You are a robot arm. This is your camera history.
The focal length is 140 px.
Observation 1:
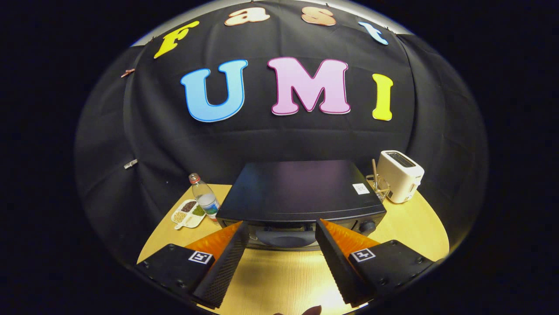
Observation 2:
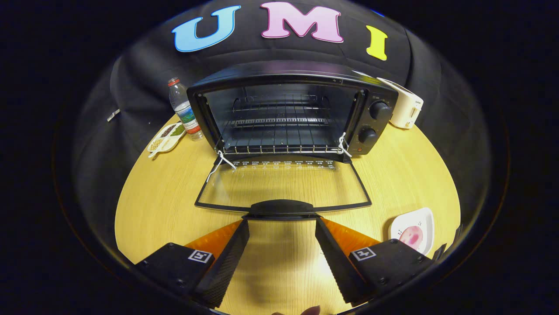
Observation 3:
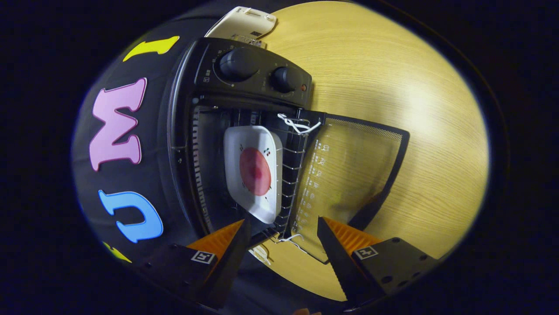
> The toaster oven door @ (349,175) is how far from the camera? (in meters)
0.184m
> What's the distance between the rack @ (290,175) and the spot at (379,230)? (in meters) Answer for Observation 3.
0.176m
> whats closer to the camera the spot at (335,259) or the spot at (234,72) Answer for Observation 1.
The spot at (335,259)
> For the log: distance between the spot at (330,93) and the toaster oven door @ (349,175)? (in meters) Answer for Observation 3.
0.144m
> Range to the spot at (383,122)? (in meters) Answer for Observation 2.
0.206m
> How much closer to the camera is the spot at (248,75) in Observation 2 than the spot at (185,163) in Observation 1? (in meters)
0.515m
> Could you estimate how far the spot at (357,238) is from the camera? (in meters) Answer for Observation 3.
0.086m
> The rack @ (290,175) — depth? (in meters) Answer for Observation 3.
0.192m
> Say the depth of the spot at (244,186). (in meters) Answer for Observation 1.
0.336m
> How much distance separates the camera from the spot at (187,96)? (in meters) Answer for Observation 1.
0.489m
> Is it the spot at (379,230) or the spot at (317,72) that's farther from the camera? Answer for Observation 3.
The spot at (317,72)
